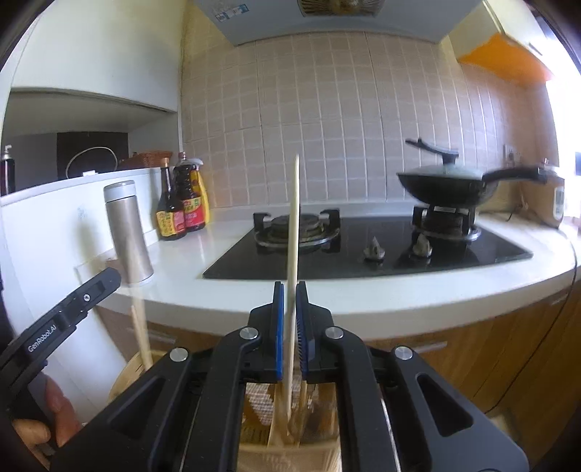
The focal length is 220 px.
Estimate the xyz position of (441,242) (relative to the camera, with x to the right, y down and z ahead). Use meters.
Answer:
(0.339, 0.014, 0.418)

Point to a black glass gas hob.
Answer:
(363, 251)

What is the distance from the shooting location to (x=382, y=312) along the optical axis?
0.250 m

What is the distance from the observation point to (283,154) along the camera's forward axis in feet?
2.545

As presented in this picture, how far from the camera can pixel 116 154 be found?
746mm

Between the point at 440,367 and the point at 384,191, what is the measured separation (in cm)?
62.7

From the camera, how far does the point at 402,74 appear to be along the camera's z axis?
606mm

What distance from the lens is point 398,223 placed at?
23.48 inches

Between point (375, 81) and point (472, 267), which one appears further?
point (375, 81)

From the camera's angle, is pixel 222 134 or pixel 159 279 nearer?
pixel 159 279

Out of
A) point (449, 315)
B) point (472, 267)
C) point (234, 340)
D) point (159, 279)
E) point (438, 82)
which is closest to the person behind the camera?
point (234, 340)

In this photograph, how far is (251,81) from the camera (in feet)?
2.301

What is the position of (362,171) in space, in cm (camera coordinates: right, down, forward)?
(26.1, -23.3, 75.3)

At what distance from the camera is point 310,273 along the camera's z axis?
0.365 m

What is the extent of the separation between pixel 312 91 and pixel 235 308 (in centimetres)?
75.9

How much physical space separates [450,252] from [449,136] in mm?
594

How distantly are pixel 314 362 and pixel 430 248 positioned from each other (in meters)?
0.376

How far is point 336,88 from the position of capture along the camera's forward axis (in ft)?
2.204
